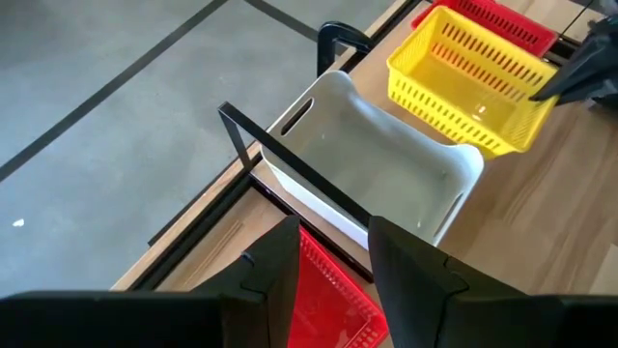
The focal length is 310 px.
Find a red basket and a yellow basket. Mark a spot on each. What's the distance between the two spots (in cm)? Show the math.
Red basket: pixel (492, 14), depth ≈ 44.5 cm
Yellow basket: pixel (464, 77), depth ≈ 43.8 cm
Offset in the image plane ≈ 10.3 cm
Depth offset = 44.5 - 43.8 = 0.7 cm
Straight-line distance = sqrt(offset in the image plane^2 + depth offset^2) = sqrt(10.3^2 + 0.7^2) = 10.3 cm
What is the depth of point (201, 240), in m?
0.408
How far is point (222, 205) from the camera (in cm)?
41.2
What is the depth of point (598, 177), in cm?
42.2
